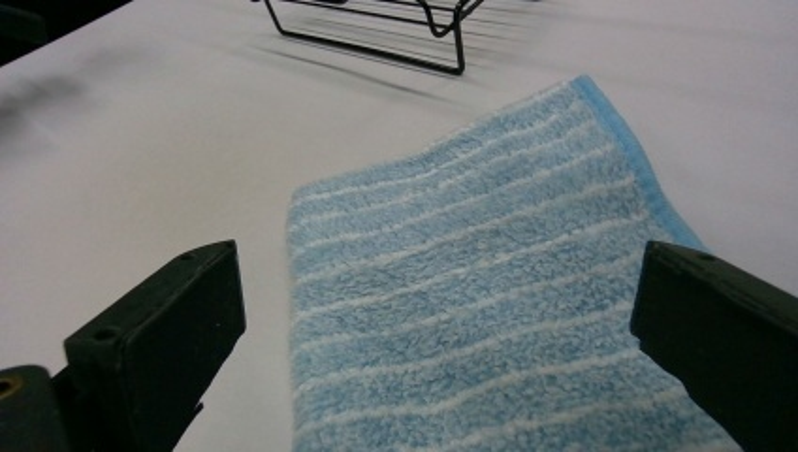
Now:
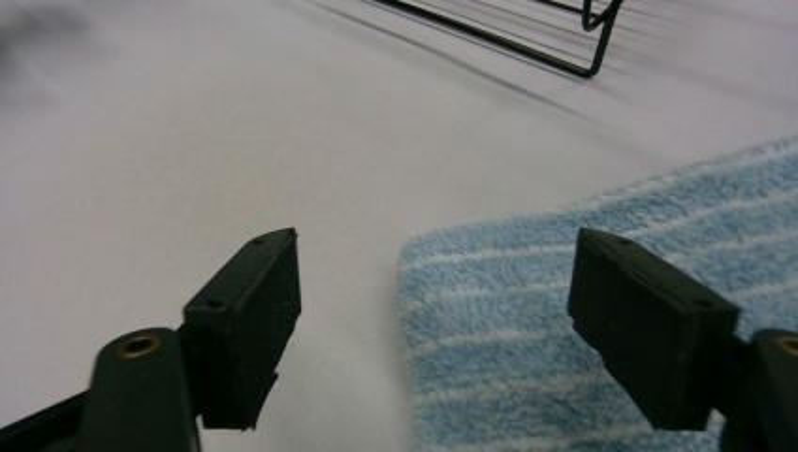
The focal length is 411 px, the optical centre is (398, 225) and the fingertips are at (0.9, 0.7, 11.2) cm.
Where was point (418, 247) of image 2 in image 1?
[300, 192]
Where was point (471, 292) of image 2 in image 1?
[333, 215]
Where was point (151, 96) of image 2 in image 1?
[130, 132]
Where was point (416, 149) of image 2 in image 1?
[325, 141]
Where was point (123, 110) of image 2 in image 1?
[107, 145]
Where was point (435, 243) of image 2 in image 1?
[312, 188]
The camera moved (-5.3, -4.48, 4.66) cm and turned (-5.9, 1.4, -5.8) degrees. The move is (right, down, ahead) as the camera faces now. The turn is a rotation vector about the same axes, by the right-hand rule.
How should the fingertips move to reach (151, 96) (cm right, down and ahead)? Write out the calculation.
In image 1: (130, 132)
Lens distortion: small
Without the rotation = (130, 132) rotated by (5.9, -1.4, 5.8) degrees = (120, 55)
Shift in y = 55 - 96 = -41 px
Pixels from centre = 55 - 225 = -170 px
Depth = (focal length * move down - pixels from centre * move ahead) / shift = (411 * (-4.48) - (-170) * 4.66) / (-41) = (-1841.28 - (-792.2)) / (-41) = -1049.08 / (-41) = 25.6 cm
Right of the camera = (x - centre x) * depth / focal length = (151 - 398) * 25.6 / 411 = -15.4 cm
Down from the camera = (y - centre y) * depth / focal length = (96 - 225) * 25.6 / 411 = -8.0 cm
Offset = (right, down, depth) - fingertips = (-15.4, -8.0, 25.6) - (0.9, 0.7, 11.2) = (-16.3, -8.7, 14.4) cm
Would closing now pinch that exact spot? no
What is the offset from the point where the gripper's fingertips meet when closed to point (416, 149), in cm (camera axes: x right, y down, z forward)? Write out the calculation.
In image 1: (325, 141)
Lens distortion: small
Without the rotation = (325, 141) rotated by (5.9, -1.4, 5.8) degrees = (324, 88)
Shift in x = 324 - 416 = -92 px
Pixels from centre = 324 - 398 = -74 px
Depth = (focal length * move right - pixels from centre * move ahead) / shift = (411 * (-5.3) - (-74) * 4.66) / (-92) = (-2178.3 - (-344.84)) / (-92) = -1833.46 / (-92) = 19.9 cm
Right of the camera = (x - centre x) * depth / focal length = (416 - 398) * 19.9 / 411 = 0.9 cm
Down from the camera = (y - centre y) * depth / focal length = (149 - 225) * 19.9 / 411 = -3.7 cm
Offset = (right, down, depth) - fingertips = (0.9, -3.7, 19.9) - (0.9, 0.7, 11.2) = (0.0, -4.4, 8.7) cm
Would closing now pinch that exact spot? no
